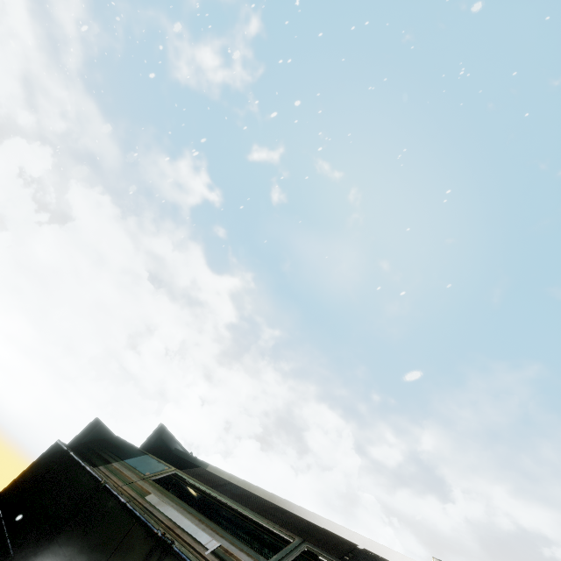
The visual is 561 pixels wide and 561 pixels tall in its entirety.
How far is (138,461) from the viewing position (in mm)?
6770

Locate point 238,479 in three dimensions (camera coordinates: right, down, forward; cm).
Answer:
(-115, 546, 772)

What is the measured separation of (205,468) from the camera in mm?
8547

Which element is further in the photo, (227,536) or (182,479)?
(182,479)

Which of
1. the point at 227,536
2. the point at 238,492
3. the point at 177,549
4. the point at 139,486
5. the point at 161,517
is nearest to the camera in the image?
the point at 177,549

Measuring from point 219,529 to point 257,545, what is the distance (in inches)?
220

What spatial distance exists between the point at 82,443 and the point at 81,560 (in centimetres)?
459

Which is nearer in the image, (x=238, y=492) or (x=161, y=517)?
(x=161, y=517)

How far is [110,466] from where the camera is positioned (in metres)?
6.43

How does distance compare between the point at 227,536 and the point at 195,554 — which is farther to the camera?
the point at 227,536

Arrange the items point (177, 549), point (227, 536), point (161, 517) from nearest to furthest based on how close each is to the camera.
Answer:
point (177, 549), point (227, 536), point (161, 517)

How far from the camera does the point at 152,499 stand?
5.09 m

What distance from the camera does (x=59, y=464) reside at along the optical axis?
6598 mm

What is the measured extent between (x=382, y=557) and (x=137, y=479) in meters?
4.97

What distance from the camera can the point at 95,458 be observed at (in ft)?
22.5

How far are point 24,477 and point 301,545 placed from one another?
7.17 meters

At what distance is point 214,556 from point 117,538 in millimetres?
1598

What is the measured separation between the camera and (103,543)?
4.21m

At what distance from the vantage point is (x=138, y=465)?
257 inches

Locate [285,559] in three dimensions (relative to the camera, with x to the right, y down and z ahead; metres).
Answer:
(0.06, 3.70, 3.71)

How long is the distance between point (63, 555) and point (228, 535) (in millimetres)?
2641

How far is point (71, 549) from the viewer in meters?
4.38

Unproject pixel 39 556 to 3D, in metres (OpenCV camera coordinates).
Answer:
(-3.92, 4.48, 4.55)
